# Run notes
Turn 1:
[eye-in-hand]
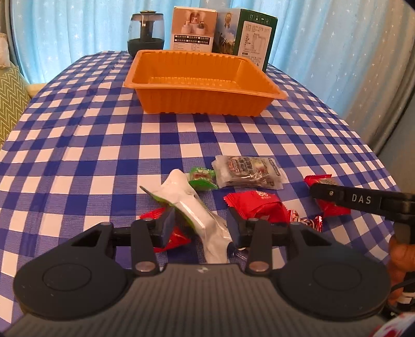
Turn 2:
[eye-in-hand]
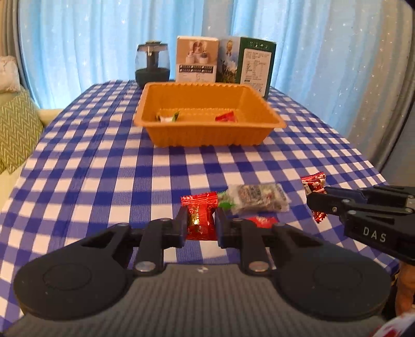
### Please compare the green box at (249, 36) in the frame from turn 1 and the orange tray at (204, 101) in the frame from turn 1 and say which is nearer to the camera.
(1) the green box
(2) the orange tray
2

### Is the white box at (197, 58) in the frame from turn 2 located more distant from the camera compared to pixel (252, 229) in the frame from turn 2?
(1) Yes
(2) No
1

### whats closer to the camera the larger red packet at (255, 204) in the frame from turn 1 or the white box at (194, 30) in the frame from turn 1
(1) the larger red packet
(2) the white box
1

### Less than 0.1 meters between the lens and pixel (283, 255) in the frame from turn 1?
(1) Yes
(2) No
2

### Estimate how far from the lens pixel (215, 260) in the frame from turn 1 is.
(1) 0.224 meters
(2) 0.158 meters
2

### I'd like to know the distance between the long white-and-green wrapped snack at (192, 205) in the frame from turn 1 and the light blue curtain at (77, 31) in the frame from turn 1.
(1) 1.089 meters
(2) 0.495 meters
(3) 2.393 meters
1

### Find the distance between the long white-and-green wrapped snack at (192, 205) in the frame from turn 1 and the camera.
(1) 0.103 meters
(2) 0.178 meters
2

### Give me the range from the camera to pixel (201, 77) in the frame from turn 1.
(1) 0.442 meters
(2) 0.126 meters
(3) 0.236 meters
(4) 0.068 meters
1

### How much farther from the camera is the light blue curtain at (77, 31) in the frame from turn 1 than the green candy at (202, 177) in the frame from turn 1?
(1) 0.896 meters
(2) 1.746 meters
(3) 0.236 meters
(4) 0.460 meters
4

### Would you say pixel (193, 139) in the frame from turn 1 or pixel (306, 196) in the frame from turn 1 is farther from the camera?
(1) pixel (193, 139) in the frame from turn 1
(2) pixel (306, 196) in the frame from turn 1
1

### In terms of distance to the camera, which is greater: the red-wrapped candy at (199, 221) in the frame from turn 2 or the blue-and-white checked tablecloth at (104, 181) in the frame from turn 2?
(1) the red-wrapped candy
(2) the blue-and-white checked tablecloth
2

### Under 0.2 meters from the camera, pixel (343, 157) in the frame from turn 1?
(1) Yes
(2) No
2

